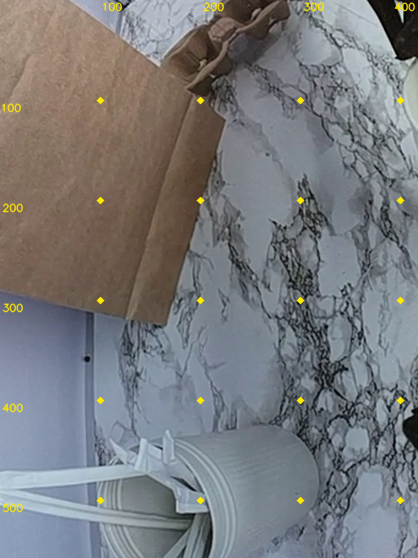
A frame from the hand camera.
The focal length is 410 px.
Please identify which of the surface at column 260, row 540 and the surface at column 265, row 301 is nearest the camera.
The surface at column 260, row 540.
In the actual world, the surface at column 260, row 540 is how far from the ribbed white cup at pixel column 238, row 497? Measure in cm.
6 cm.
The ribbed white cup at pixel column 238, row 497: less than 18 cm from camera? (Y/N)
N.
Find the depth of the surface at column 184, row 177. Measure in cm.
45 cm.
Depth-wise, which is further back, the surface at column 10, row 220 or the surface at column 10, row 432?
The surface at column 10, row 432.
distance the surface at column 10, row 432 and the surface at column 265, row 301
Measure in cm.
35 cm.
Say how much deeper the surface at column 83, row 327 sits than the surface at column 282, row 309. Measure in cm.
19 cm.
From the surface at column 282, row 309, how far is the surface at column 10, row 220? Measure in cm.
25 cm.
